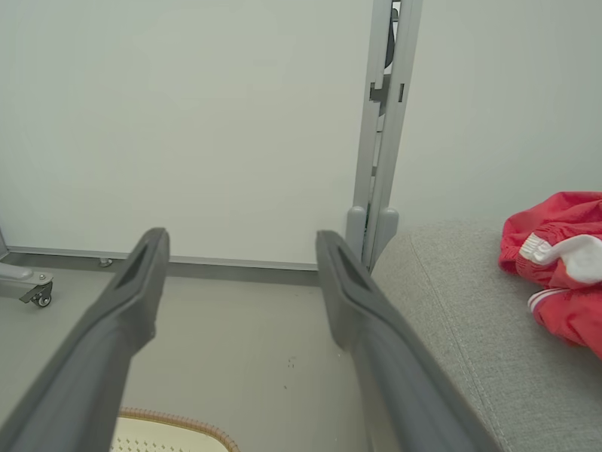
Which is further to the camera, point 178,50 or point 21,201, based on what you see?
point 21,201

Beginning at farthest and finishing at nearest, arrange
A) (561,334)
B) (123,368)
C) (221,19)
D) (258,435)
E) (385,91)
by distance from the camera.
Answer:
(385,91) → (221,19) → (258,435) → (561,334) → (123,368)

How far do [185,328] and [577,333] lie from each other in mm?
700

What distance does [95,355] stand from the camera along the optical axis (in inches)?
2.53

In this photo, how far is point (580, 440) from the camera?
10.93 inches

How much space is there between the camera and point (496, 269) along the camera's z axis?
449 mm

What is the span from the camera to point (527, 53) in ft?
2.401

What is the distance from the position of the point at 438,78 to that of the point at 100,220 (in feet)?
2.727

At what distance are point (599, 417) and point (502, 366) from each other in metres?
0.066

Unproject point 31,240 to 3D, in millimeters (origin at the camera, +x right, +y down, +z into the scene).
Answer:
(-746, 44, 907)

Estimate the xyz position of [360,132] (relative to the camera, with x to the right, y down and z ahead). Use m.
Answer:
(0.119, -0.194, 0.794)

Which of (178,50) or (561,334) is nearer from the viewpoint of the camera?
(561,334)

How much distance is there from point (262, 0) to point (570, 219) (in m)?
0.597

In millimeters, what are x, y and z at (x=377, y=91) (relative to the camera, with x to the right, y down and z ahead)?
(147, -266, 761)

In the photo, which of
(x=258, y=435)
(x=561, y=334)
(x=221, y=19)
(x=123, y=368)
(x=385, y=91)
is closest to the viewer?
(x=123, y=368)

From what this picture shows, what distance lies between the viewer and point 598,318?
28.7 centimetres

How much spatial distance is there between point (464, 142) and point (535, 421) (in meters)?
0.615

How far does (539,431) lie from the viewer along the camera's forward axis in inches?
11.42

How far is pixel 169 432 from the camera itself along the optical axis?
46.0cm

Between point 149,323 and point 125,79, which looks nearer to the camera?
point 149,323

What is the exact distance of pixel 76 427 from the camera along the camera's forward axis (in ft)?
0.175

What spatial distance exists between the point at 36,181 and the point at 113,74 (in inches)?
14.27

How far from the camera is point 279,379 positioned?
0.715 meters
